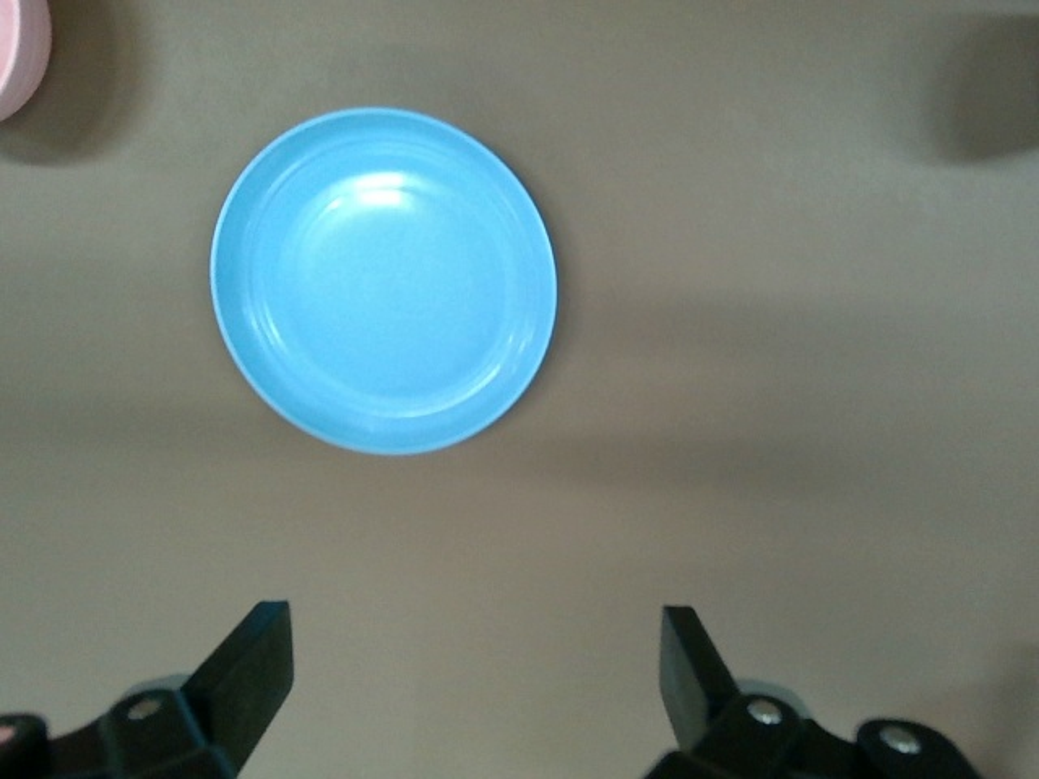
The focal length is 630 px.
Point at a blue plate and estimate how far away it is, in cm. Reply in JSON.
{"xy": [383, 268], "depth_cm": 37.4}
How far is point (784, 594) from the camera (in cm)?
45.1
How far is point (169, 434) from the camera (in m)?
0.41
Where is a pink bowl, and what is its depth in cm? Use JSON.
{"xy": [34, 33], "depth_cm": 30.7}
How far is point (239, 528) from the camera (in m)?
0.43
